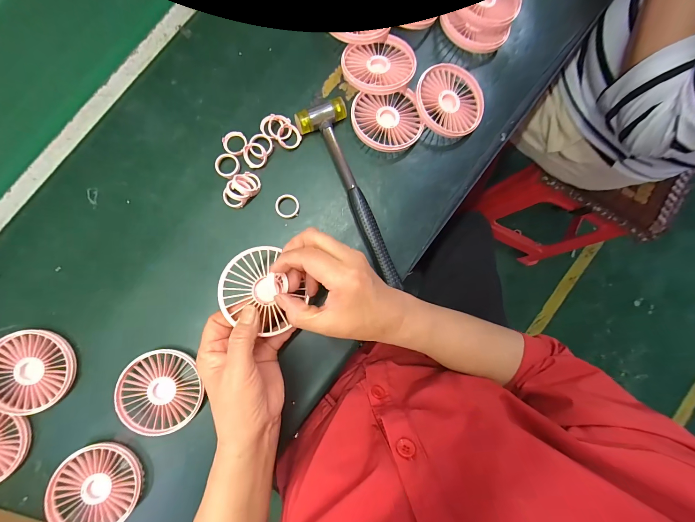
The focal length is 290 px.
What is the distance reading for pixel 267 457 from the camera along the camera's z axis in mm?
269

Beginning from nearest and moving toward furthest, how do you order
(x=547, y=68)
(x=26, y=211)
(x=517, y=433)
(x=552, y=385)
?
(x=517, y=433)
(x=552, y=385)
(x=26, y=211)
(x=547, y=68)

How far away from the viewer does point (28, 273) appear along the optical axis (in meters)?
0.336

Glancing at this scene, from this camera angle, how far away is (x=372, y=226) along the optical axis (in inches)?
13.44

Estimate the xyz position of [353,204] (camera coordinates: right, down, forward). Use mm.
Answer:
(7, -66, 342)

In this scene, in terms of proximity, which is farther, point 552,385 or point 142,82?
point 142,82

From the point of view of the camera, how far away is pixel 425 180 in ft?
1.204

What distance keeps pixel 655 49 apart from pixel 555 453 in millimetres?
499

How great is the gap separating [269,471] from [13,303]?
1.140 ft

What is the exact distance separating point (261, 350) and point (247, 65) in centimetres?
34.7

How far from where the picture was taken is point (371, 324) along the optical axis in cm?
25.4

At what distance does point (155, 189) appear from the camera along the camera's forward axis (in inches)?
13.89

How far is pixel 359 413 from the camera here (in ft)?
0.976

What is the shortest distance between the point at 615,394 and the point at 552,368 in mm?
47

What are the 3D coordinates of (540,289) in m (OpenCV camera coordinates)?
(0.875, 0.131, 1.327)

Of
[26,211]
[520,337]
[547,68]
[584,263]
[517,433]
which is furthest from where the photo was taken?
[584,263]

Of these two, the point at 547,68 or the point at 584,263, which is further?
the point at 584,263

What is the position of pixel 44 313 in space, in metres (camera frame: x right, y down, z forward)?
(-0.350, 0.060, 0.337)

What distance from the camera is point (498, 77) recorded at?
384mm

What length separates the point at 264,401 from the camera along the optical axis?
0.258m

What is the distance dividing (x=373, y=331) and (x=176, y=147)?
0.325 meters

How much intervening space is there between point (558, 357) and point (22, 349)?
573mm

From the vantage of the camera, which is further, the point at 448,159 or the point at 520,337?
the point at 448,159
